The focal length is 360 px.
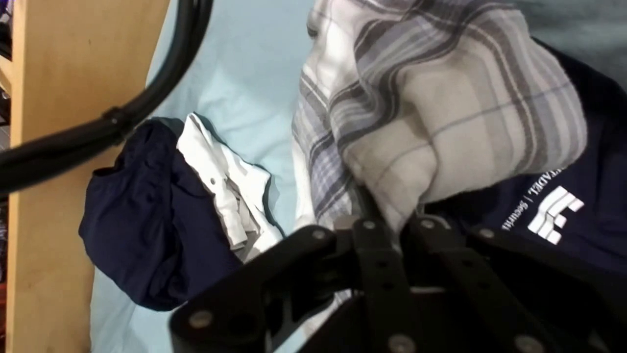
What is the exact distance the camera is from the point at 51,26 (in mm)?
362

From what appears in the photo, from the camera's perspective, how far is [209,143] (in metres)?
0.471

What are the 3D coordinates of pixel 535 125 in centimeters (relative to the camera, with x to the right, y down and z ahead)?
(8.3, -2.0, 13.7)

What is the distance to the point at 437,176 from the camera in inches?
5.42

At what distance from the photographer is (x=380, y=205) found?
14.0 cm

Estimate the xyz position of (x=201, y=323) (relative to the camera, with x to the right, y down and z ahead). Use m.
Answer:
(-0.026, 0.034, 0.083)

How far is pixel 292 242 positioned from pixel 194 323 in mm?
41

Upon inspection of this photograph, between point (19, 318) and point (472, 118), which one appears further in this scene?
point (19, 318)

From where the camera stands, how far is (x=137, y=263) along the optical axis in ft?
1.464

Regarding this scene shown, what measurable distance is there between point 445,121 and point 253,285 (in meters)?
0.092

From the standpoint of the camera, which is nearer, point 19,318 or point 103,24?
point 103,24

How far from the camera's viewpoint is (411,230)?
133 millimetres

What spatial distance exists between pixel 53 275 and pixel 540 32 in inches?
29.87

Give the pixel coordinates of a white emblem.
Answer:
(556, 214)

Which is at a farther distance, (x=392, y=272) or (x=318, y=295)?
(x=318, y=295)

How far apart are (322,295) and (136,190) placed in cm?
42.0

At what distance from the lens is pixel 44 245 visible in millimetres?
552

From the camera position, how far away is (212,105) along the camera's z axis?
471 mm
